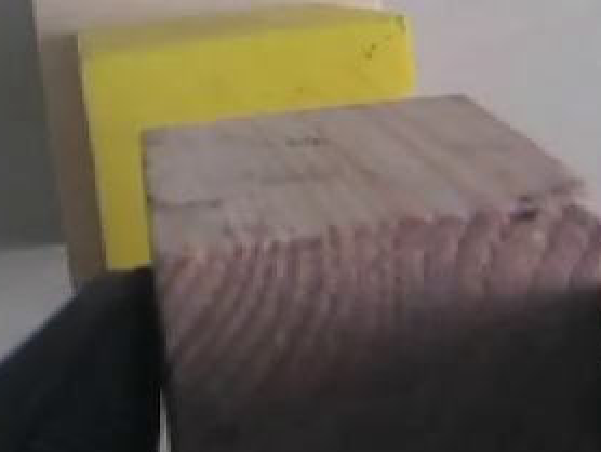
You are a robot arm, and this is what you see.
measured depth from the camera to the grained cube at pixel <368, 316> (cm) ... 10.5
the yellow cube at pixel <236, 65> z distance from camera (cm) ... 18.8
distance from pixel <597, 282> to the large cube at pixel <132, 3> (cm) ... 15.7
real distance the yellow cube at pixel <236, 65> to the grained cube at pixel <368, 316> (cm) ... 9.2
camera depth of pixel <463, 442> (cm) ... 8.5
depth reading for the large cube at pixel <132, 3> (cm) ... 23.9
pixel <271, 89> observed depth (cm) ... 19.0
